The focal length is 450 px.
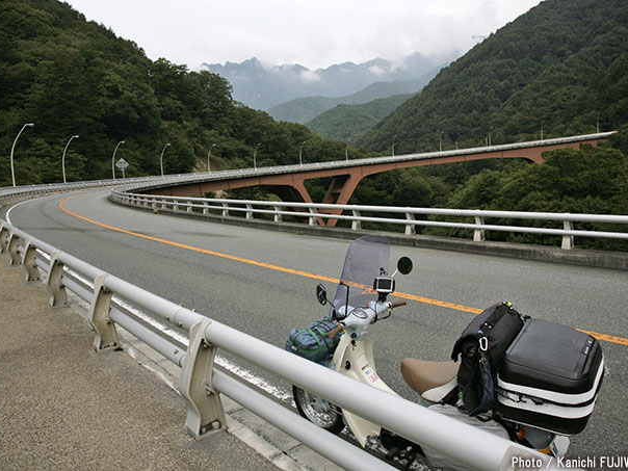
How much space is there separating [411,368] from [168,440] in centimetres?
160

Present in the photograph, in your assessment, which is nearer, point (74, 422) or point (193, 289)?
point (74, 422)

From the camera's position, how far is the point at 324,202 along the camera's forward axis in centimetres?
6778

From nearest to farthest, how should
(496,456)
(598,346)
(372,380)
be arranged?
1. (496,456)
2. (598,346)
3. (372,380)

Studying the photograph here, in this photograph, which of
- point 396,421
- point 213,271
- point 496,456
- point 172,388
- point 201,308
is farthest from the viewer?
point 213,271

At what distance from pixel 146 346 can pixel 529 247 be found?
24.6ft

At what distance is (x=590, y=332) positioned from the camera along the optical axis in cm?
471

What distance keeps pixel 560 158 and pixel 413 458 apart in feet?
139

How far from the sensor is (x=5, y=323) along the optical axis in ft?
17.6

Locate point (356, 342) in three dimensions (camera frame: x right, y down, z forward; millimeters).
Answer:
(272, 694, 2889)

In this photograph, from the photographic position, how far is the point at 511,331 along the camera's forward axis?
2.13 m

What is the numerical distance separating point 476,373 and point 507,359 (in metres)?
0.18

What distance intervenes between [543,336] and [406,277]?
5532 mm

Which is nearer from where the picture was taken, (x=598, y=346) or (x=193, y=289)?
(x=598, y=346)

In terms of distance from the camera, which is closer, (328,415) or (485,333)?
(485,333)

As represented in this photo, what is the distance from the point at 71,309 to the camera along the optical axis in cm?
588

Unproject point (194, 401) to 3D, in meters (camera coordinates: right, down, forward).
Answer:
(-0.74, 1.03, 2.75)

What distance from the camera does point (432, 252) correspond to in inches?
402

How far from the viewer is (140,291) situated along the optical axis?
3582mm

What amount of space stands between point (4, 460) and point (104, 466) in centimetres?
67

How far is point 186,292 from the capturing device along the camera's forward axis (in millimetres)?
7015

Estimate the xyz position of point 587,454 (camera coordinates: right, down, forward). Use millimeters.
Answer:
(1656, 1327, 2717)

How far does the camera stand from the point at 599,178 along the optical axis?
1437 inches
